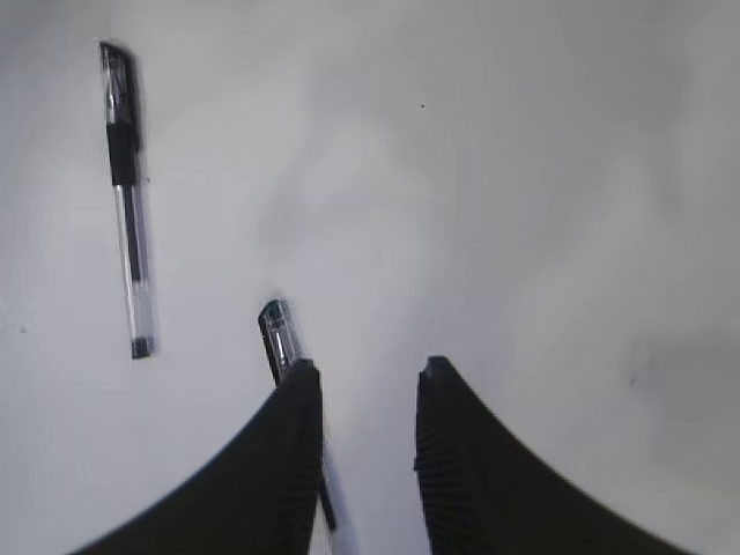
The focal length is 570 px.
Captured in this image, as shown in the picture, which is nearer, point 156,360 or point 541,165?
point 541,165

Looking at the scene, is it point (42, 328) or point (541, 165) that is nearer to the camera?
point (541, 165)

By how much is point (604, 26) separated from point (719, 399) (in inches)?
6.68

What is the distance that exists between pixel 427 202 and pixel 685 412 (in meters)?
0.146

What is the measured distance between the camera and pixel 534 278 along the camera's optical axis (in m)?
0.255

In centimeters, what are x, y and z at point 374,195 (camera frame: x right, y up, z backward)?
(0.1, 2.7, -26.2)

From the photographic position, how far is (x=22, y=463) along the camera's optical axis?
0.287m

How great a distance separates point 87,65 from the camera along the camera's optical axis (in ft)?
0.901

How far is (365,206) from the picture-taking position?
0.861 ft

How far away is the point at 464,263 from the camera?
259 mm

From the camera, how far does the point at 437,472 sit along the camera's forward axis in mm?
94

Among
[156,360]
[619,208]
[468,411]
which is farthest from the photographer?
[156,360]

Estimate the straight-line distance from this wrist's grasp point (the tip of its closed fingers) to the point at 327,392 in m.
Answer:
0.154

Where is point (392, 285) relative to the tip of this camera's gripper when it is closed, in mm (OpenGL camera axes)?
(10, 12, -142)

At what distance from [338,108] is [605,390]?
0.575 ft

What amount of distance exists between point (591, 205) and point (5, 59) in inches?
11.32

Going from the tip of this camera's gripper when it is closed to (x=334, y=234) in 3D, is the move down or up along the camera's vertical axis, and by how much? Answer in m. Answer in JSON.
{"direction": "up", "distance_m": 0.035}

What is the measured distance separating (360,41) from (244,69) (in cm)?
5.6

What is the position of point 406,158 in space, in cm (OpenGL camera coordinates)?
(1.6, 4.4, -25.9)

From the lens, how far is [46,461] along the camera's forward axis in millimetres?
285

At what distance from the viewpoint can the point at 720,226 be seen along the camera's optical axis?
0.805ft

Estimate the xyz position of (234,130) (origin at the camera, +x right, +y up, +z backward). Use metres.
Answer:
(-0.065, 0.059, -0.268)

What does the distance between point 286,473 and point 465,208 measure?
195 millimetres

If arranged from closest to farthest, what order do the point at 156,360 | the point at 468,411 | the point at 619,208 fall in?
the point at 468,411, the point at 619,208, the point at 156,360

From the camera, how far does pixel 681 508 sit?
0.831ft

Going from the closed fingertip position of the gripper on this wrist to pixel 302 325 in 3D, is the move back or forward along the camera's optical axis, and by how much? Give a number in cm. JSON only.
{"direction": "forward", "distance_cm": 14.8}

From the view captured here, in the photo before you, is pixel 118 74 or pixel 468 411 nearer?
pixel 468 411
